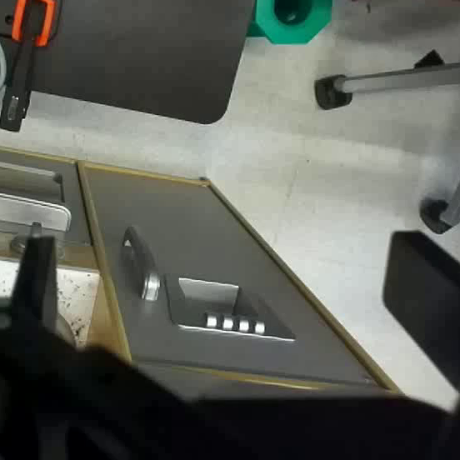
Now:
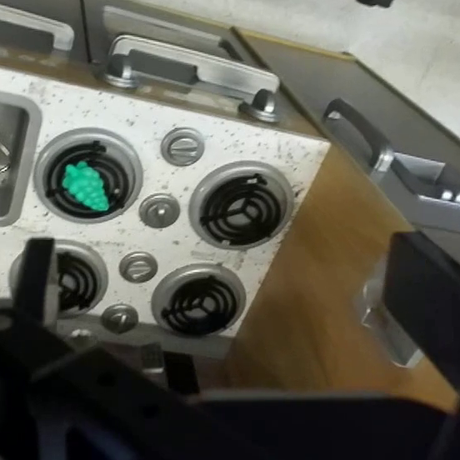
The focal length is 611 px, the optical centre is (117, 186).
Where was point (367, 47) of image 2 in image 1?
[224, 170]
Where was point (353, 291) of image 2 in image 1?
hidden
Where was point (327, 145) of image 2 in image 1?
[95, 276]
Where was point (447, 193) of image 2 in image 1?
[211, 320]
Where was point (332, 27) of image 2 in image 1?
[185, 154]
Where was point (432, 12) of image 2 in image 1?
[281, 133]
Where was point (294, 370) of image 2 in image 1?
out of view
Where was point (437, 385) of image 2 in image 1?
out of view
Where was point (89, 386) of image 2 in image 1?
on the gripper
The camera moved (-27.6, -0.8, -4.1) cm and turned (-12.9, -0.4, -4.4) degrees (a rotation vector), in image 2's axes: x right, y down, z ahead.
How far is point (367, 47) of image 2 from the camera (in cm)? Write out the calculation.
Same point in image 1: (224, 170)
Lens distortion: small
With the camera's turn undone = (224, 170) rotated by (12.9, 0.4, 4.4) degrees = (238, 38)
Parallax in x = 238 − 367 = -129 px
Pixels from centre = 238 − 117 = 121 px
Depth = (focal length × move right − pixels from centre × move ahead) / parallax = (611 × (-27.6) − 121 × (-4.1)) / (-129) = (-16863.6 − (-496.1)) / (-129) = -16367.5 / (-129) = 126.9 cm
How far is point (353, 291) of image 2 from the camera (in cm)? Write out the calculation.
Same point in image 1: hidden, so can't triangulate
Depth by eye ≈ 64.9 cm
